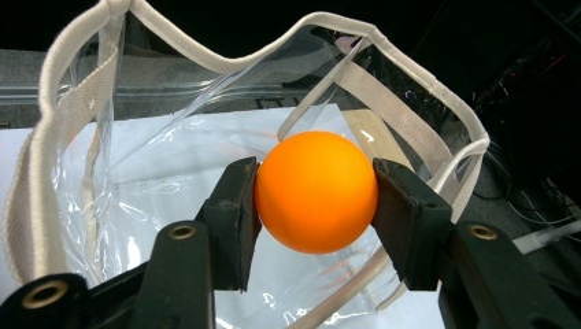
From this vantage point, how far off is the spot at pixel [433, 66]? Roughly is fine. The depth is 1.3 metres.
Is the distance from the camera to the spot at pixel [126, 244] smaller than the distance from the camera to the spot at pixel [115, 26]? No
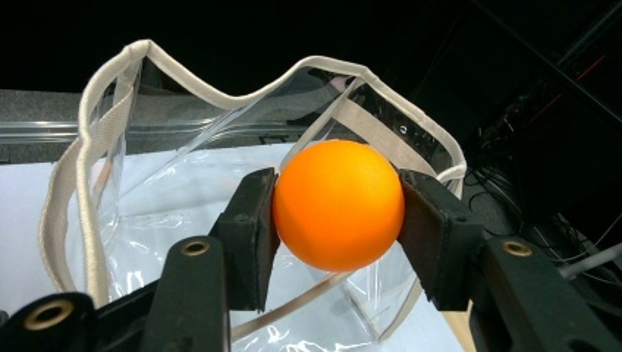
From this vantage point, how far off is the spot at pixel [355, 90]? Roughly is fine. The depth is 0.3 metres.
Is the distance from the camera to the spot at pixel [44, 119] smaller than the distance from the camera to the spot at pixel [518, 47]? No
